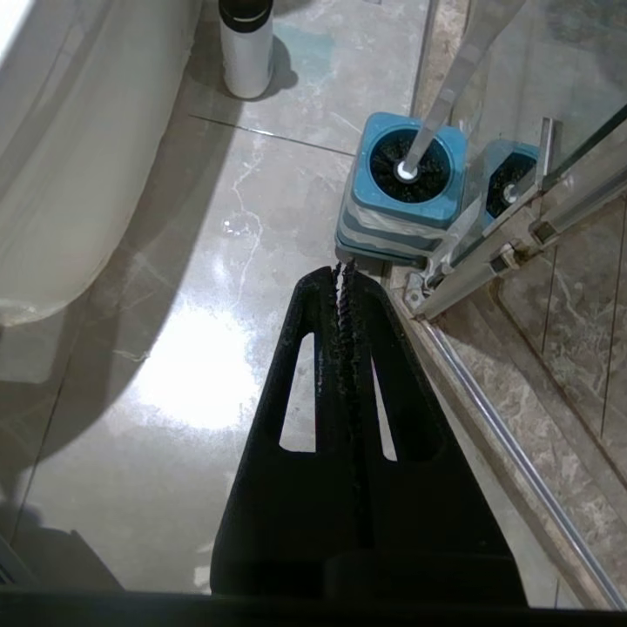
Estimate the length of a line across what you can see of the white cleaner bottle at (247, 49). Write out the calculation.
Real size ≈ 5.8 cm
Opposite edges: (222, 49), (272, 49)
Size in pixels = 272 − 222 = 50 px
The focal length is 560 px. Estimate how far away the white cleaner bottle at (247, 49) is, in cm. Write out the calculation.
Depth = focal length × real size ÷ size in pixels = 560 × 5.8 ÷ 50 = 65.0 cm
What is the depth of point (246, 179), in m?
0.707
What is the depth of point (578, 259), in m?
0.689
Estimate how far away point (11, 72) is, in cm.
29.6
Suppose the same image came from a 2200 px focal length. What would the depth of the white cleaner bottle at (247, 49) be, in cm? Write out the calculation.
Depth = focal length × real size ÷ size in pixels = 2200 × 5.8 ÷ 50 = 255.2 cm
